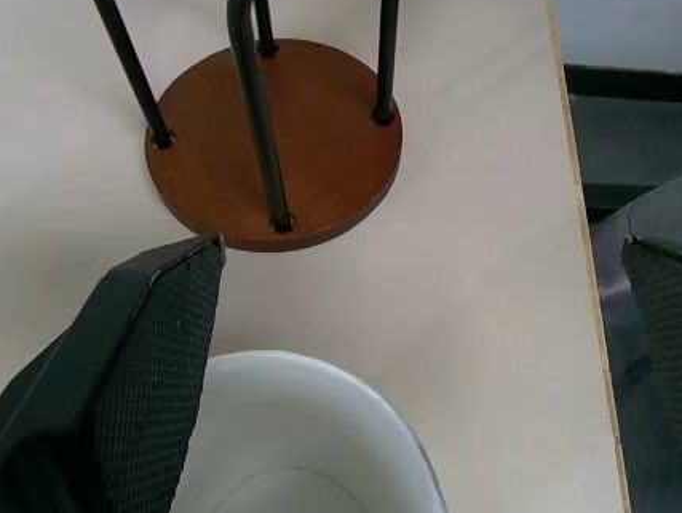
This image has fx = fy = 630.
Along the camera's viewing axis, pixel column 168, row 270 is 8.3 cm out.
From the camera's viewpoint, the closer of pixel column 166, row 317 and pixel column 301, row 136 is pixel column 166, row 317.
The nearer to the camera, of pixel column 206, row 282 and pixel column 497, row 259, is pixel column 206, row 282.
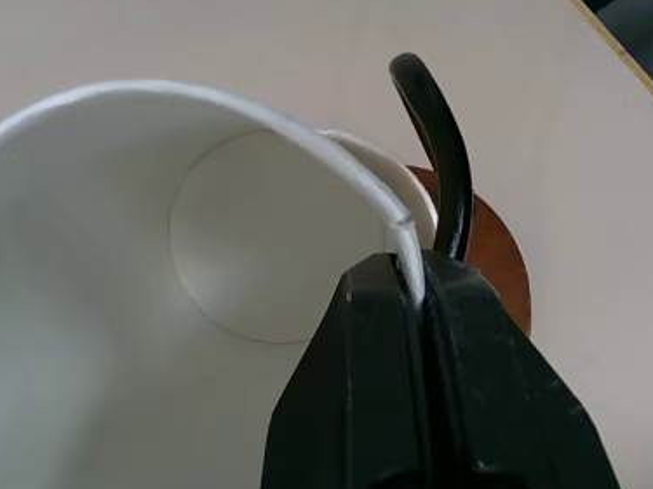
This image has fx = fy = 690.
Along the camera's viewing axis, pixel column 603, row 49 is 25.3 cm out.
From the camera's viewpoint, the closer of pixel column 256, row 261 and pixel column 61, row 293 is pixel column 61, row 293.
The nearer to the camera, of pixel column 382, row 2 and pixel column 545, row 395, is pixel column 545, row 395.
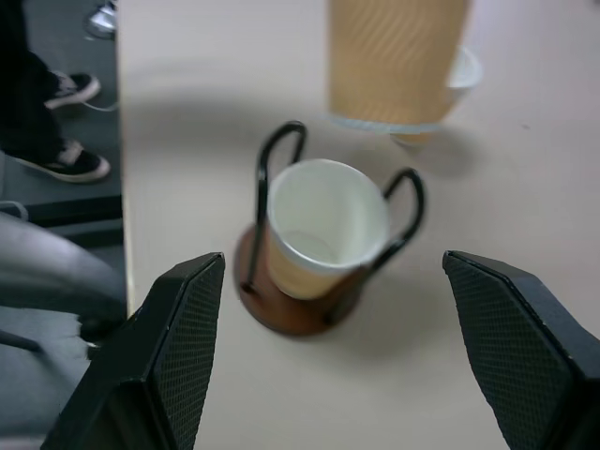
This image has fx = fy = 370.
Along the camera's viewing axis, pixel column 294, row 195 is 25.3 cm out.
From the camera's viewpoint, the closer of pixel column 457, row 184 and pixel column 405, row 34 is pixel column 405, row 34.
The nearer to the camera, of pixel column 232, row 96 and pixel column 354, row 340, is pixel column 354, row 340.
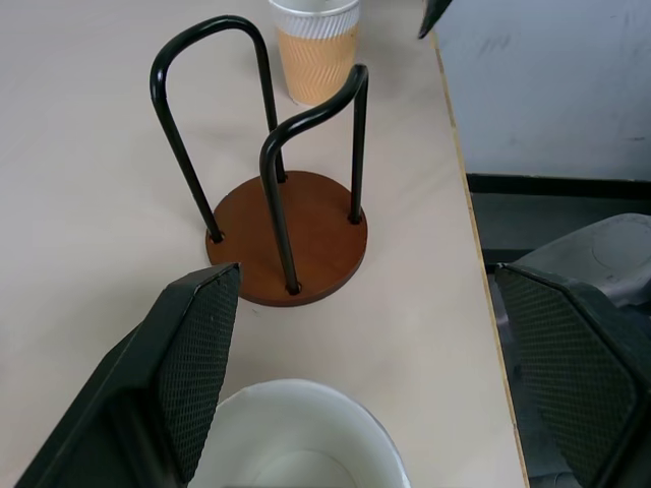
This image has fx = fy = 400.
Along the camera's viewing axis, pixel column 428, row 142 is 32.2 cm out.
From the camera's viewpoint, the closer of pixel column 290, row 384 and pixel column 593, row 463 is pixel column 593, row 463.
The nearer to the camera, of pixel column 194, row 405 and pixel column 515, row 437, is pixel column 194, row 405.
